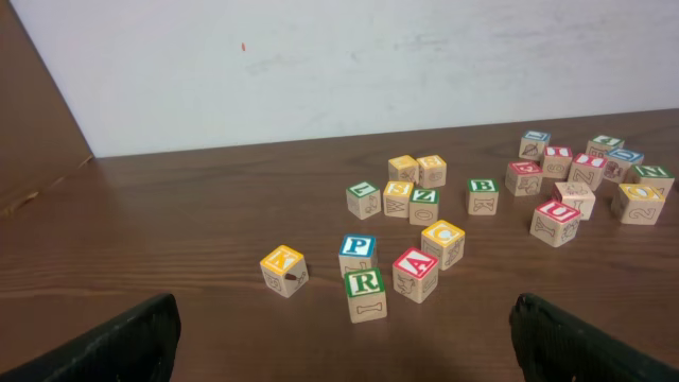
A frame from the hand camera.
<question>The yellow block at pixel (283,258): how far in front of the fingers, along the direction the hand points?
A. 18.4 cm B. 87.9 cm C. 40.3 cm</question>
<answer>A</answer>
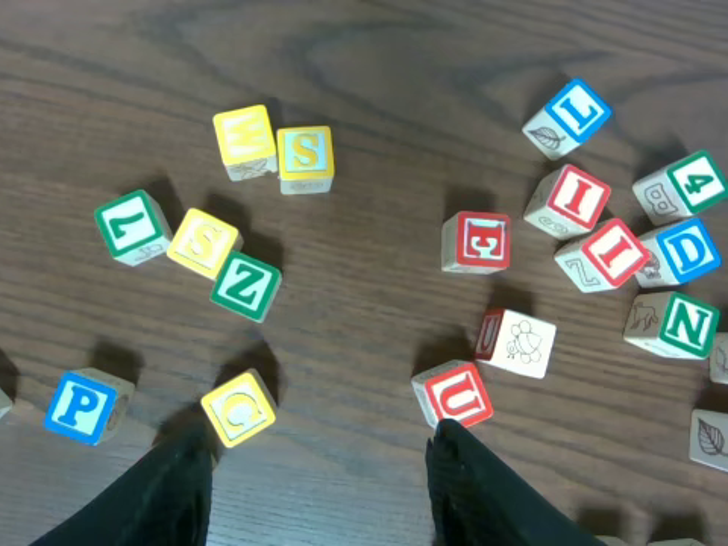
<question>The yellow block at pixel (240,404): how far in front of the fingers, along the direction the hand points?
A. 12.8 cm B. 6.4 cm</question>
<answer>A</answer>
